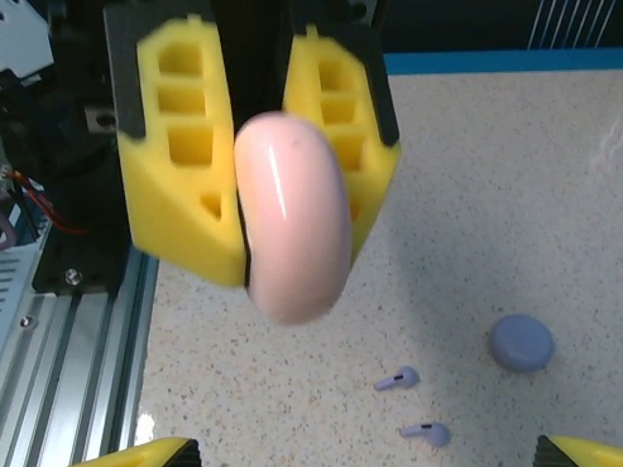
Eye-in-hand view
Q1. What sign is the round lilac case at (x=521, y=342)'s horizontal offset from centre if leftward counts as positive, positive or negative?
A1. negative

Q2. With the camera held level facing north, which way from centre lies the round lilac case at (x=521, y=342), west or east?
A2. east

